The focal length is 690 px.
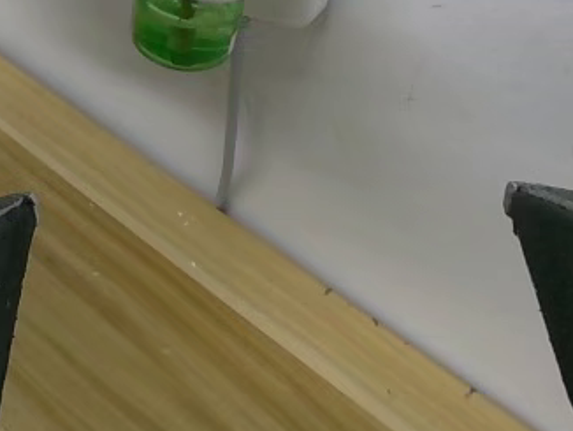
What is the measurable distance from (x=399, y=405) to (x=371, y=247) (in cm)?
8.7

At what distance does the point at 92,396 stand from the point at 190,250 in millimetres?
108

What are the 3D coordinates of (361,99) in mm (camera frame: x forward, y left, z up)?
(348, -37, 58)

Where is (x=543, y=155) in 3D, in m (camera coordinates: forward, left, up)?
(0.307, -0.110, 0.026)

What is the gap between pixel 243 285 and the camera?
1.378 feet

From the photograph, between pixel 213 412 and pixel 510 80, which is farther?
pixel 213 412

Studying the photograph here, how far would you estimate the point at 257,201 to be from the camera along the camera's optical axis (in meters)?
0.453

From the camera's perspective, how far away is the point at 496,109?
1.007 ft

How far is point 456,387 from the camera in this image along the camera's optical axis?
0.400 metres

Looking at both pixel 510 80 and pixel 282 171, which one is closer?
pixel 510 80

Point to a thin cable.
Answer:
[229,132]

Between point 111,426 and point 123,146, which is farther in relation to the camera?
point 123,146

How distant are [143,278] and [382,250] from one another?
14.1 cm

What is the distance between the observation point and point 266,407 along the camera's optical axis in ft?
1.230

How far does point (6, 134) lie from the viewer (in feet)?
1.537

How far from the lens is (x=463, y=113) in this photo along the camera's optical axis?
12.51 inches

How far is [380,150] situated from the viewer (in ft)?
1.192

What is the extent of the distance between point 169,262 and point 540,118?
228mm
